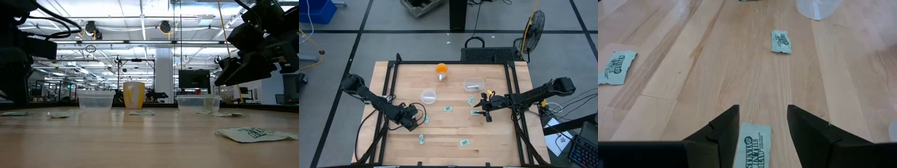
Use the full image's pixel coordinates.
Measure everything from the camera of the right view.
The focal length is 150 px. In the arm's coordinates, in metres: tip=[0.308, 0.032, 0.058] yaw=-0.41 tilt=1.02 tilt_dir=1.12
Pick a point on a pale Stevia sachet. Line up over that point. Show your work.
Pale Stevia sachet: at (753, 149)
Going straight down, the gripper lands at: (752, 143)
Offset right in the image ≈ 0.001 m
Offset up in the image ≈ -0.007 m
Image right, in the arm's axes = (cos(yaw), sin(yaw)) = (cos(-0.41), sin(-0.41)) = (0.917, -0.399)
Image up, in the arm's axes = (-sin(yaw), cos(yaw)) = (0.399, 0.917)
Move = offset right * image right + offset up * image up = 0.001 * (0.917, -0.399) + (-0.007) * (0.399, 0.917) = (-0.002, -0.007) m
Target = tip + move = (0.308, 0.032) + (-0.002, -0.007) = (0.306, 0.025) m
Distance to move = sqrt((-0.002)^2 + (-0.007)^2) = 0.007 m
Lined up to begin with (within 0.02 m)? 0.007 < 0.02, so yes
